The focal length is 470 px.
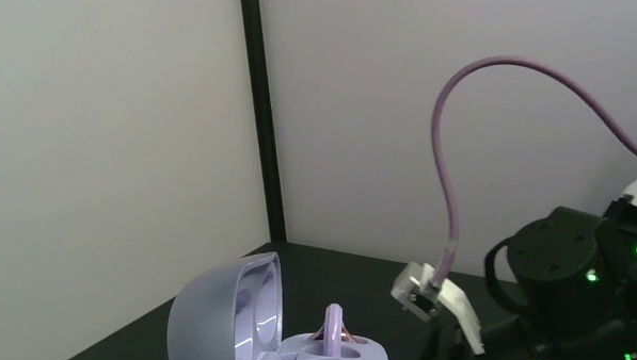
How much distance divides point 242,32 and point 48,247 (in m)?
0.567

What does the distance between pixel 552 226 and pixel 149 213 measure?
702 mm

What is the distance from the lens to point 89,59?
0.718 m

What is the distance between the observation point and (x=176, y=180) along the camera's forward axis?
886 mm

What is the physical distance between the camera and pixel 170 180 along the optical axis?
873 mm

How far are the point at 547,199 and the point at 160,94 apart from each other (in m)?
0.702

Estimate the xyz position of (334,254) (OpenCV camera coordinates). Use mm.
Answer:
(34, 156, 985)

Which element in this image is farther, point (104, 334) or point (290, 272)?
point (290, 272)

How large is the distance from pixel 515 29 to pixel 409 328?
0.503m

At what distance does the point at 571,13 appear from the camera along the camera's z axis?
68.7cm

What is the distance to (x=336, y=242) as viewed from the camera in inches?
41.84

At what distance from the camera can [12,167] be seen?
2.112 feet

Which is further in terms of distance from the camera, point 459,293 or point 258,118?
point 258,118

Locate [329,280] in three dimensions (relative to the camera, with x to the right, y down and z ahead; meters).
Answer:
(0.020, 0.188, 0.875)

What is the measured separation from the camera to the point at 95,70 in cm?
72.8

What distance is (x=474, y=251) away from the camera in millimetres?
881

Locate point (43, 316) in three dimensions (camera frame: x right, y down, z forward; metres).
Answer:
(-0.411, 0.205, 0.702)

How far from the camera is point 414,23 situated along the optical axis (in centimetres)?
82.4

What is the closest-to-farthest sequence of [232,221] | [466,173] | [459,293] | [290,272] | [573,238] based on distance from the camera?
[573,238]
[459,293]
[466,173]
[290,272]
[232,221]

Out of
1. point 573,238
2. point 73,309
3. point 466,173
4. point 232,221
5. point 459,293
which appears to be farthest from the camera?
point 232,221

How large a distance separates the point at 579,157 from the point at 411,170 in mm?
296

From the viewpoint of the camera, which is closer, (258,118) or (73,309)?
(73,309)

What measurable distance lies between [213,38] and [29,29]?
352 mm
